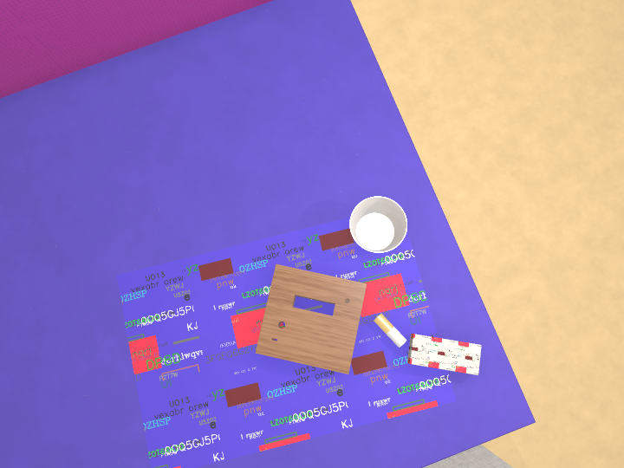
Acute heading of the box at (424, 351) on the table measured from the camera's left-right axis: 9 deg
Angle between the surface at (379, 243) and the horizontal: 0 deg
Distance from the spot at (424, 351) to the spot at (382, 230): 0.245m
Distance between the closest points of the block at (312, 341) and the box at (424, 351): 0.104m
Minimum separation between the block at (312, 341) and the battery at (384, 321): 0.028m
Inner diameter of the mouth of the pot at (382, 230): 0.104m
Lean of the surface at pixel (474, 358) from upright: 90 deg
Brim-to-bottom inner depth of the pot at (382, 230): 0.072m
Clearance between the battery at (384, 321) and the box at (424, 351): 0.008m
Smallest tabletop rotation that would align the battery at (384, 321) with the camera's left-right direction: 47 deg
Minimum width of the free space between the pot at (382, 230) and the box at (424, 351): 0.162m
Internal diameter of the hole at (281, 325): 0.013m
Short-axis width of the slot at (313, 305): 0.024m
